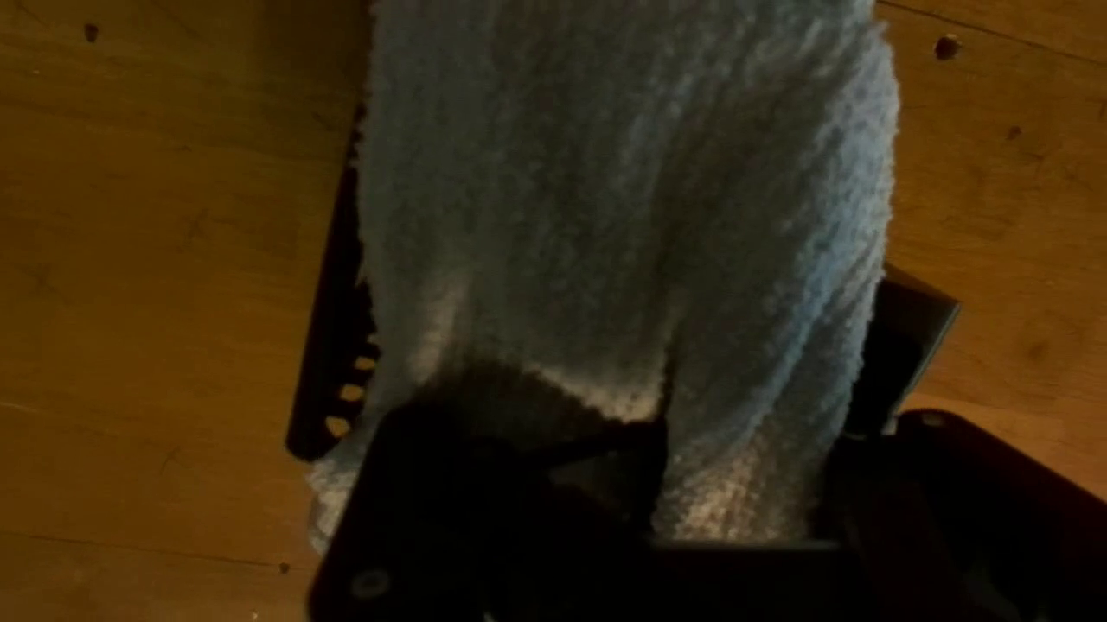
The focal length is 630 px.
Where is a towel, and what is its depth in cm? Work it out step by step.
Location: (624, 161)
Edges: (367, 274), (880, 274)
Size in the image = 880 - 367 = 513 px
True size ≈ 9.3 cm
Depth = focal length * true size / size in the image = 630 * 9.3 / 513 = 11.4 cm
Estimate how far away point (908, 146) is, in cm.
25.7
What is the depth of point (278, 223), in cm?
25.4
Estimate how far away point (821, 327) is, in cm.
11.1
